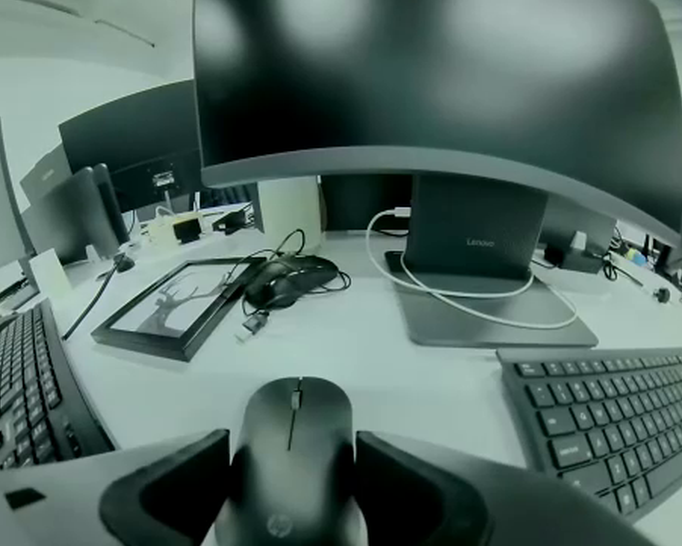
From the camera's viewpoint, the farther of the mouse at pixel <295, 451> and pixel <381, 209> is pixel <381, 209>.
The camera sees pixel <334, 481> at a depth of 69 millimetres.
Measured from the camera, pixel <132, 407> is 102 millimetres away.
The distance between the lens and pixel <384, 158> is 154 millimetres.
